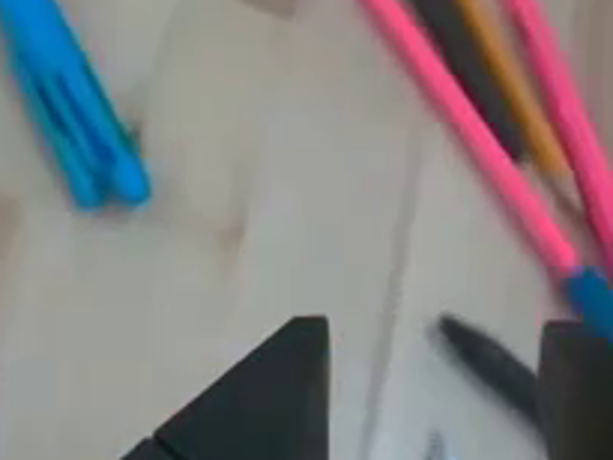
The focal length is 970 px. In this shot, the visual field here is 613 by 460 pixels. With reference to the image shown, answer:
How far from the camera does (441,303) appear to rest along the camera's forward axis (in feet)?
0.845

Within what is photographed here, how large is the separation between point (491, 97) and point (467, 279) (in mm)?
55

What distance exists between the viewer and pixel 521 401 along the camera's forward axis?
25.2cm

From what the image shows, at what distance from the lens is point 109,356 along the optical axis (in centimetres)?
22.8

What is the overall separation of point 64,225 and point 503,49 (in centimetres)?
13.8

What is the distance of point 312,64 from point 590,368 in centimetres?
19.0

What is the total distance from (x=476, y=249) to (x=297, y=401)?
18.9 centimetres

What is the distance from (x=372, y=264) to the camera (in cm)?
25.5

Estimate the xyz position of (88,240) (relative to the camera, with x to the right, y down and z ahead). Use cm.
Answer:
(-5.2, 0.2, 23.4)

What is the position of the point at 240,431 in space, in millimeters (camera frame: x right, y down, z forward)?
(-5, 16, 77)

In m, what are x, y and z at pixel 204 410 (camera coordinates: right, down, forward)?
(-0.008, 0.015, 0.081)

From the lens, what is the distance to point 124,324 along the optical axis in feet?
0.758

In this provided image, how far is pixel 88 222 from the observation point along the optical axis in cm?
23.6

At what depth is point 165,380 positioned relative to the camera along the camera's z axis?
0.230 m

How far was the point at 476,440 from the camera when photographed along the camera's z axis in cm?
24.8

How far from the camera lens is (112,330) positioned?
22.9 centimetres

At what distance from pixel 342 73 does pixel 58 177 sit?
0.276ft

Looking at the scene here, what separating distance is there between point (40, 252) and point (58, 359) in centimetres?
2.6
